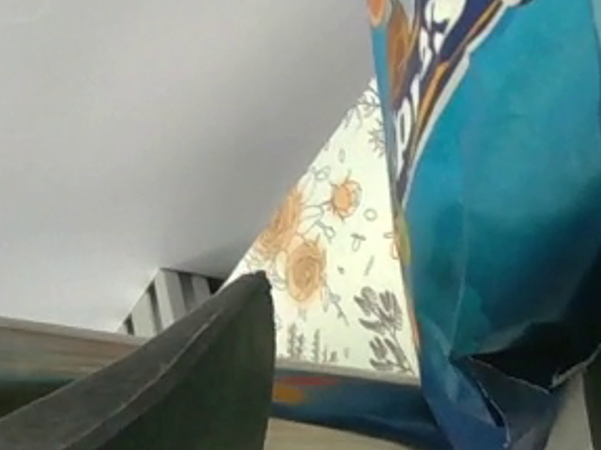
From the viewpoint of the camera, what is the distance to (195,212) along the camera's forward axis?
0.501 metres

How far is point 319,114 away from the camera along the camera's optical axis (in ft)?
1.526

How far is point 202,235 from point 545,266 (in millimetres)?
426

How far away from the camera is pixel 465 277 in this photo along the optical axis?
0.103 metres

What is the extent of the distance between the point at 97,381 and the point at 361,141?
11.67 inches

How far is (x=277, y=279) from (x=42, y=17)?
0.500 feet

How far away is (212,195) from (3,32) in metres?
0.140

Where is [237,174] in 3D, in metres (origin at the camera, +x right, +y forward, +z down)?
(-0.031, 0.487, -0.027)

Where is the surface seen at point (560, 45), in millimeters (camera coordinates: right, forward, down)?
(27, 89, -18)

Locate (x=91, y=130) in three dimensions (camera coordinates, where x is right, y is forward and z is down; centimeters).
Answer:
(-9.7, 44.7, -4.5)

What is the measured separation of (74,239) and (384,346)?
212 mm

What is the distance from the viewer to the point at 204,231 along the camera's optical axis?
1.684 feet

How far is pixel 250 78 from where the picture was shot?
1.454ft

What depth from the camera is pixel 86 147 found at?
0.454 metres

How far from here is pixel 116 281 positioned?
0.527 metres

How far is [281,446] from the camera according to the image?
16.9 centimetres

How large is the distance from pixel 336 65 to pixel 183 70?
0.240 ft

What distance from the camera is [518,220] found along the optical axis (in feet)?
0.313
